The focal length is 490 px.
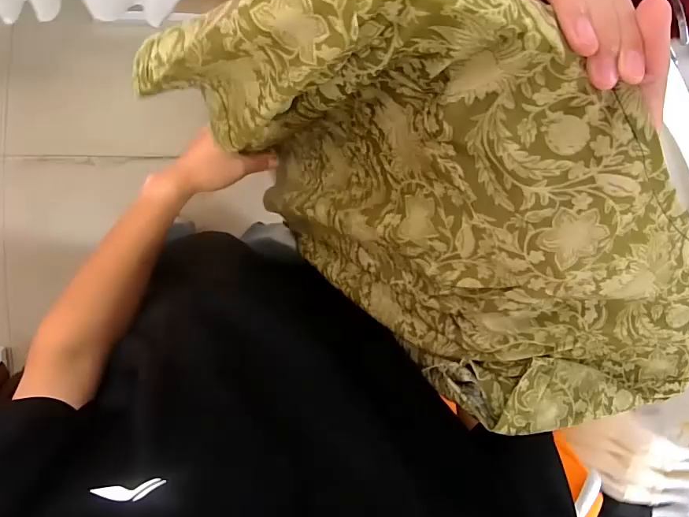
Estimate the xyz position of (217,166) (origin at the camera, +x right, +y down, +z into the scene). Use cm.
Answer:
(-13.6, -10.1, 51.2)

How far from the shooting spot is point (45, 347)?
34.1cm

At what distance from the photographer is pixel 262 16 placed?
7.20 inches

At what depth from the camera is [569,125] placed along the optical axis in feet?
0.665

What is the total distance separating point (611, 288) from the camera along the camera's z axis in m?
0.269

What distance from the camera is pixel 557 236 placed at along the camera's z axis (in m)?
0.239

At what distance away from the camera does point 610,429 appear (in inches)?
37.41

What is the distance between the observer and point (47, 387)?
322mm

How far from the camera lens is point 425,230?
292 mm

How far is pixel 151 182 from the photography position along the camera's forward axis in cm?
48.9
